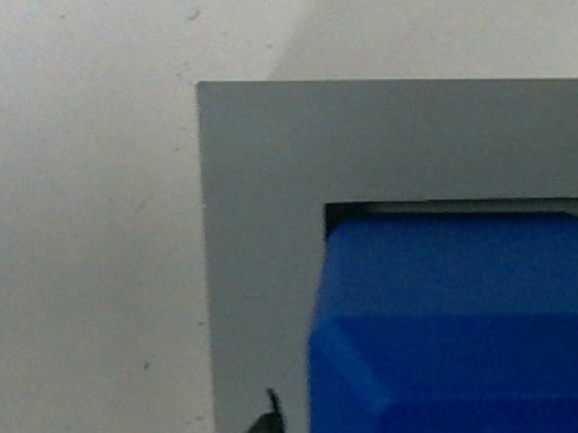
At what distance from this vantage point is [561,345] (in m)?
0.069

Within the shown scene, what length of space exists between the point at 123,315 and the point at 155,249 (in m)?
0.020

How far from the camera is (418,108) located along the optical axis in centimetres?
12.5

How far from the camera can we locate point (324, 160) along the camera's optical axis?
0.127 metres

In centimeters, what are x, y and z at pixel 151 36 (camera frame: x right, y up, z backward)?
(-3.5, 4.7, -20.5)

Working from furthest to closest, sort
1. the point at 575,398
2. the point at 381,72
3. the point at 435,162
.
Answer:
the point at 381,72
the point at 435,162
the point at 575,398

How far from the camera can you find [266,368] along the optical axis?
5.14 inches

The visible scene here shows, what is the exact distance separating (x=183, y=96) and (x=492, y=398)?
0.156 m

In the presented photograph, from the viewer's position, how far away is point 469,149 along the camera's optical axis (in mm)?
125

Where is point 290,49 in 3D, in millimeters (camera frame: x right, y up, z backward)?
(1, 44, -204)

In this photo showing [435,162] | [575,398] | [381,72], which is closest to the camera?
[575,398]

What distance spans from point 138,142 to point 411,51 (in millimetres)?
77

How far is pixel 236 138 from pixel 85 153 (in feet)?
0.306

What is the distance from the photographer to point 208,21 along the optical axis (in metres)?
0.204

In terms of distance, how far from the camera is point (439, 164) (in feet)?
0.412

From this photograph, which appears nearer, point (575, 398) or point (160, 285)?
point (575, 398)

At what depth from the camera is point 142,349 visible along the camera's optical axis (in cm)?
21.3

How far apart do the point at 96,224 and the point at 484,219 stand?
4.65 inches

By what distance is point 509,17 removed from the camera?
20.0 cm

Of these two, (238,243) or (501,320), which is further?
(238,243)

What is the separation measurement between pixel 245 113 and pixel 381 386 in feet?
0.229

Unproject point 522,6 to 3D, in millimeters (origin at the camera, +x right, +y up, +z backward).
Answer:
(63, 57, -199)
